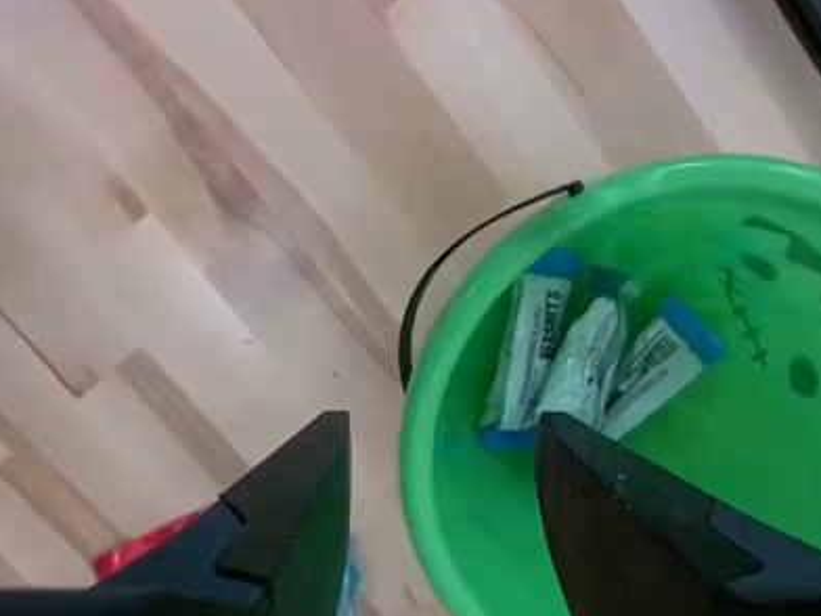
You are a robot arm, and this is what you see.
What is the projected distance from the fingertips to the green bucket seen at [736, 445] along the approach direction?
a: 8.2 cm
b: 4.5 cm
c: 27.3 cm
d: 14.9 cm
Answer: d
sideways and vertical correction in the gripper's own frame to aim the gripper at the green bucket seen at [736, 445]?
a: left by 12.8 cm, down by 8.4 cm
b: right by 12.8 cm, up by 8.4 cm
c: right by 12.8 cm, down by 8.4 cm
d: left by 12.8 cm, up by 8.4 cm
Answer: c
